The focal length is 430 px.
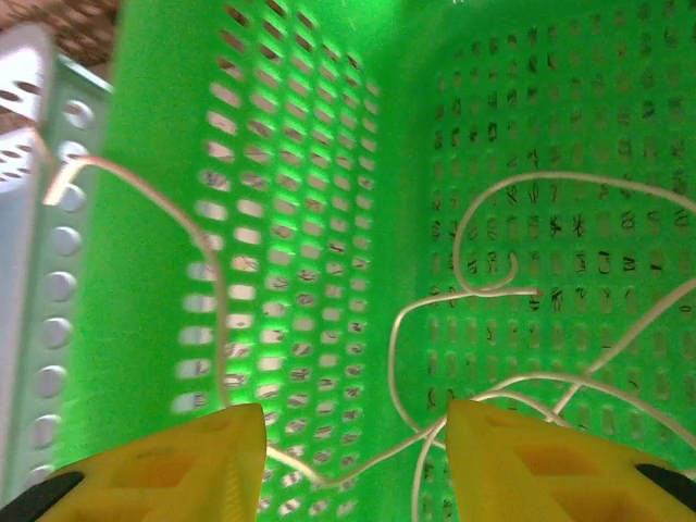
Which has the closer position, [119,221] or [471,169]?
[119,221]

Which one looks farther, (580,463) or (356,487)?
(356,487)

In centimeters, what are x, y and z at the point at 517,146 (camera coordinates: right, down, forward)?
(5.7, -3.9, 14.6)

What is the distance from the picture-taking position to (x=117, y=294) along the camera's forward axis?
86mm

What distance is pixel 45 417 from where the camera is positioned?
127 mm

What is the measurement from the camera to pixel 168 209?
91 millimetres

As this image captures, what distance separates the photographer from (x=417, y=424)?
14.5cm

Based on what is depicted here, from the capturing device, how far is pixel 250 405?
8.8cm

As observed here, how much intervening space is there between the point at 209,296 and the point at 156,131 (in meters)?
0.039

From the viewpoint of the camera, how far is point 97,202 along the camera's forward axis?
0.282 feet

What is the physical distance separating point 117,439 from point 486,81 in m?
0.155

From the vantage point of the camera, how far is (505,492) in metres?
0.062

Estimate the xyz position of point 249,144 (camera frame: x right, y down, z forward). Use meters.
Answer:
(-0.026, -0.030, 0.108)

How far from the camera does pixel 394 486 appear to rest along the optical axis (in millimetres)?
144

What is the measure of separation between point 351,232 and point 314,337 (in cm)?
3.7

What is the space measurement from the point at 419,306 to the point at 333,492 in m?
0.065

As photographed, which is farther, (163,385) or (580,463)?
(163,385)

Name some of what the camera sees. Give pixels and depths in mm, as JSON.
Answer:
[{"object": "green basket", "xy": [326, 164], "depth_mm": 131}]
